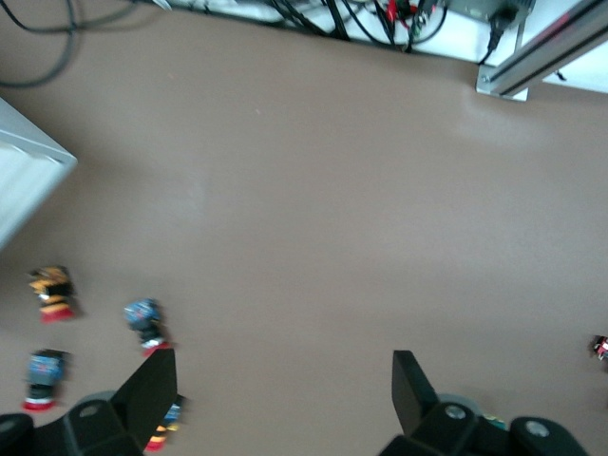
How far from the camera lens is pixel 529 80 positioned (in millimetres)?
491

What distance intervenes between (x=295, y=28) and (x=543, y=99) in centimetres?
39.5

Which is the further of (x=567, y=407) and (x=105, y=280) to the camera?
(x=567, y=407)

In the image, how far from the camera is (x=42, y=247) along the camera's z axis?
52.8 cm

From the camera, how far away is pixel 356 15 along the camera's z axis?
21.63 inches

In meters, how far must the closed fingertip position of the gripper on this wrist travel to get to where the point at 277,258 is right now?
0.382

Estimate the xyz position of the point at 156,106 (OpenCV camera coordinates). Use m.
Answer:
(-0.220, -0.183, 0.534)

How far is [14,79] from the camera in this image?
52.3 cm

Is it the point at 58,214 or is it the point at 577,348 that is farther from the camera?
the point at 577,348

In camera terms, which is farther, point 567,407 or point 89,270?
point 567,407

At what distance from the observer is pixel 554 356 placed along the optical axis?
1.867 feet

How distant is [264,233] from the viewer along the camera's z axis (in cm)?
54.3

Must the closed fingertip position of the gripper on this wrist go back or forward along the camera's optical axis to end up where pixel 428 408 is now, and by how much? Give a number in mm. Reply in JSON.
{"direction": "back", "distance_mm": 52}

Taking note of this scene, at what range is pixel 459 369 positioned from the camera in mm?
560

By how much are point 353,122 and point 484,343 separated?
15.43 inches

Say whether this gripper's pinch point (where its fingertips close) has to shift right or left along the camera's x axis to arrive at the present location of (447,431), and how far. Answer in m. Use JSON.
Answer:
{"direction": "right", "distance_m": 0.047}

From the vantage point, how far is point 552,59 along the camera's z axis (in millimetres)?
436

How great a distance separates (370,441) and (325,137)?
46.2cm

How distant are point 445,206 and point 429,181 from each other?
44 mm

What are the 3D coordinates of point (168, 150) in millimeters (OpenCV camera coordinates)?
(-202, -119, 535)

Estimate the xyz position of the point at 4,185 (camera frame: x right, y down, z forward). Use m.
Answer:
(-0.382, -0.059, 0.461)

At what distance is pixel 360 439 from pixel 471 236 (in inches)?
13.82

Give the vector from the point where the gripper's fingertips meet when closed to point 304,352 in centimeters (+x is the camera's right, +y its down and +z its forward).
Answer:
(0.7, 11.7, 38.3)

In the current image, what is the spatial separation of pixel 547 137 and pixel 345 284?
38.7 cm

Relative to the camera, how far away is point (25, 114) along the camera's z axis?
20.65 inches
